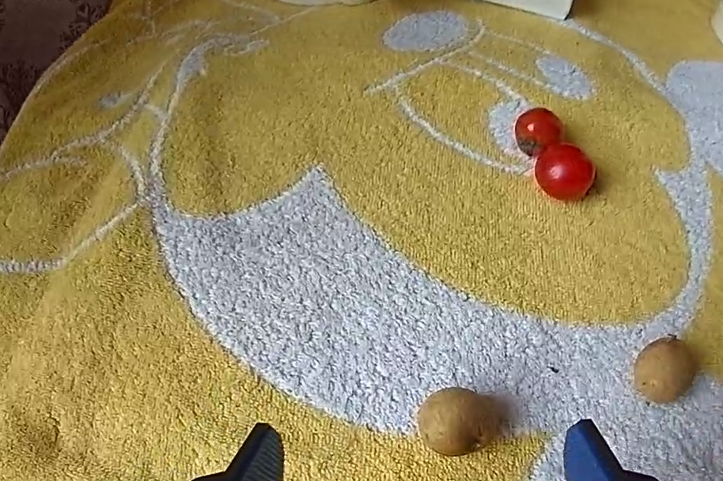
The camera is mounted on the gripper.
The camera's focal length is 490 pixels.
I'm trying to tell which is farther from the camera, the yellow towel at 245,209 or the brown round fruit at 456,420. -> the yellow towel
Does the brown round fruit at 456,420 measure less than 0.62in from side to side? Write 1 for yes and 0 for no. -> 0
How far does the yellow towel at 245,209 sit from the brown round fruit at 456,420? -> 0.146m
